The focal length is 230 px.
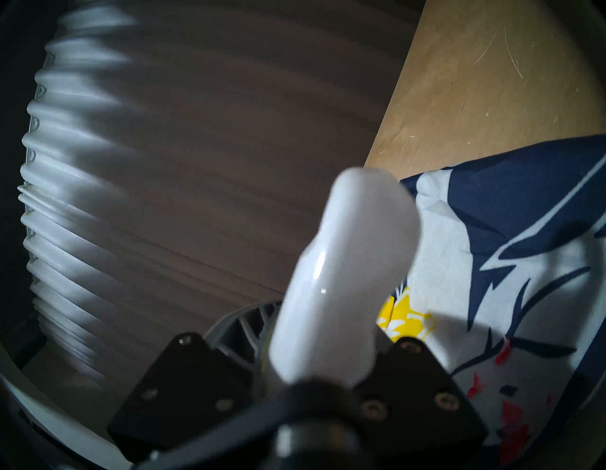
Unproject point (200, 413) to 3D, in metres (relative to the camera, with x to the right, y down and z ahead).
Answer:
(-0.024, 0.044, 0.049)

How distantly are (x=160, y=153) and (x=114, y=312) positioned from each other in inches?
43.67

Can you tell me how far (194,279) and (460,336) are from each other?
4.371 feet

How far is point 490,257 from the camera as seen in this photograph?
8.9 cm

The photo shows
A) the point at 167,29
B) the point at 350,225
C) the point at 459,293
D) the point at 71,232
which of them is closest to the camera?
the point at 350,225

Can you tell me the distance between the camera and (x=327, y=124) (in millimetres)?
976

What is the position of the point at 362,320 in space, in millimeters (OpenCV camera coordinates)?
(20, 28, 71)

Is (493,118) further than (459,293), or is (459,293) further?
(493,118)

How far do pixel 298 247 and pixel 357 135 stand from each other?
59.0 centimetres

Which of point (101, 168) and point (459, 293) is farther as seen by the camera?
point (101, 168)

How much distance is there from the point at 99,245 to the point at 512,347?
1.737 metres

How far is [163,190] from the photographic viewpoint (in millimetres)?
1128

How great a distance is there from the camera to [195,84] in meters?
0.957

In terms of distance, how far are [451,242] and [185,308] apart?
57.91 inches

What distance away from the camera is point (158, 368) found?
0.063m

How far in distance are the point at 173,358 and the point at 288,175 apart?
3.412ft

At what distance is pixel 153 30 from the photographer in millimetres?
880

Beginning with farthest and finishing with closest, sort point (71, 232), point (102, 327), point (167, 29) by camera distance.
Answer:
point (102, 327), point (71, 232), point (167, 29)

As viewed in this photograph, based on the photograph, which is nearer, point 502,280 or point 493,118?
point 502,280

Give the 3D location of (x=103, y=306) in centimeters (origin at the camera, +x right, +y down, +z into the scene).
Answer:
(-133.0, 49.8, 135.7)

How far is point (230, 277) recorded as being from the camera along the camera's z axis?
4.008ft

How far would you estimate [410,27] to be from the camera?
31.49 inches

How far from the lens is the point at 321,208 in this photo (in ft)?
3.601
